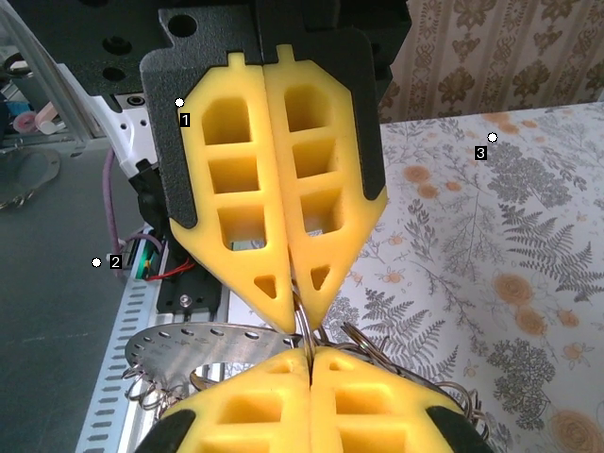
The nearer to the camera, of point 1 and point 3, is point 1.
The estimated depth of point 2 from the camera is 0.480m.
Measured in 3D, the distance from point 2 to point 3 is 0.626m.
